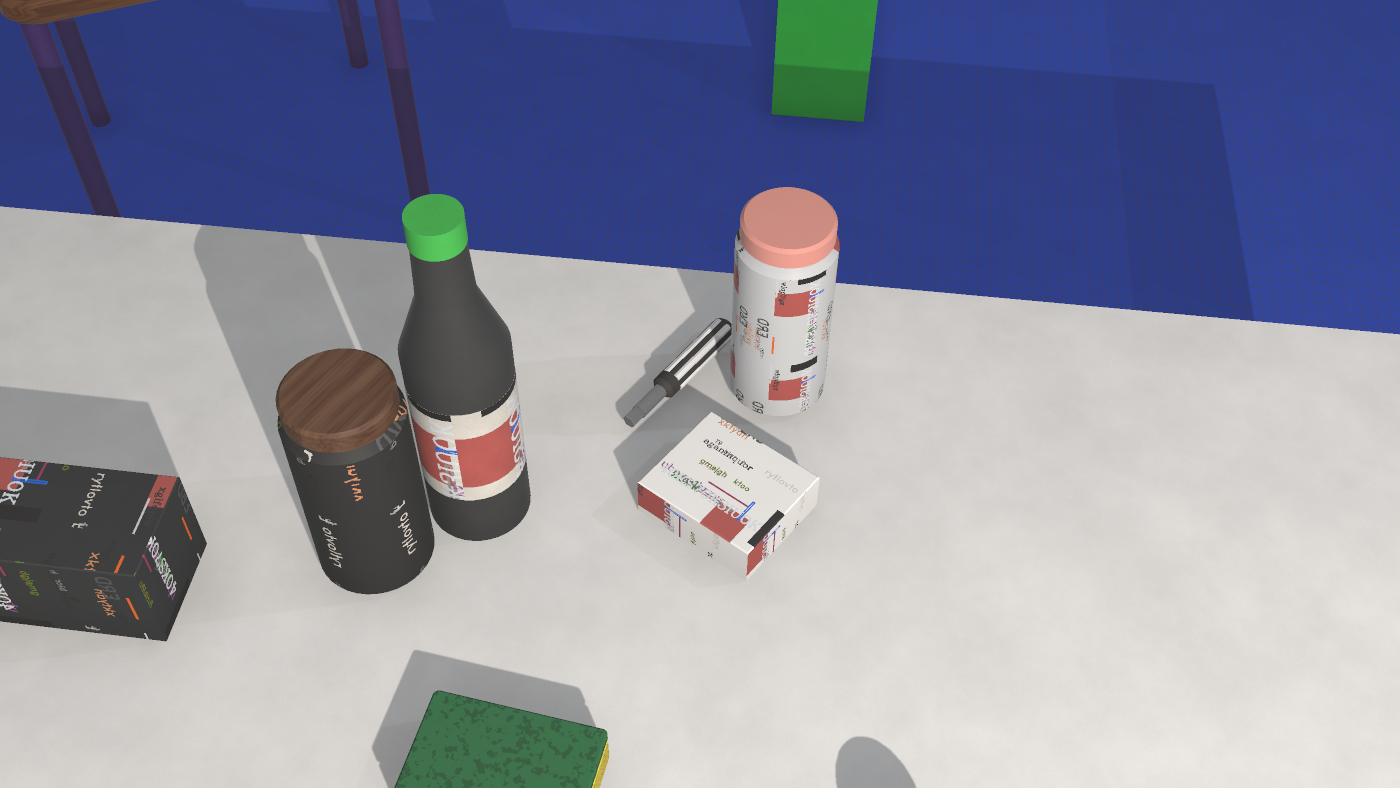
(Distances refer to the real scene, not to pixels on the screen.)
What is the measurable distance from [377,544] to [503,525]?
3.42 inches

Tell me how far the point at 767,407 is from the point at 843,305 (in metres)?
0.116

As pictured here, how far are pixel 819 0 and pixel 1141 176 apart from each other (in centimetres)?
52.1

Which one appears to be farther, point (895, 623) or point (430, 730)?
point (895, 623)

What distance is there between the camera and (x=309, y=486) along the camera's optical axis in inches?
30.89

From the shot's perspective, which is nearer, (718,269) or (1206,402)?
(1206,402)

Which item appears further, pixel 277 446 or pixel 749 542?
pixel 277 446

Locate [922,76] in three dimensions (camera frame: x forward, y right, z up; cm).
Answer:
(227.6, 33.5, 47.9)

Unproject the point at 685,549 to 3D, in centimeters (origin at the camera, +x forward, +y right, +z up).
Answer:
(88.4, -0.8, -9.1)

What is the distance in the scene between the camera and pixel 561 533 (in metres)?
0.890

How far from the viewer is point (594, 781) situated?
76.6 centimetres

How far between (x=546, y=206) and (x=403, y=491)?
51.65 inches

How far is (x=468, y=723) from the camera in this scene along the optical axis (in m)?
0.778

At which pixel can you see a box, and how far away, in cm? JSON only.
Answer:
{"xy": [728, 494], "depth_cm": 87.5}

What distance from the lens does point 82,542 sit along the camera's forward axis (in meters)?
0.803

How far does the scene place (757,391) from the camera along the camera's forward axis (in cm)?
93.0

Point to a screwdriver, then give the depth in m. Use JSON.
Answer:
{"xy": [683, 367], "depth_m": 0.954}

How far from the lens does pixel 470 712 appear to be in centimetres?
78.2

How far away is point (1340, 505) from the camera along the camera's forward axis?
0.910m
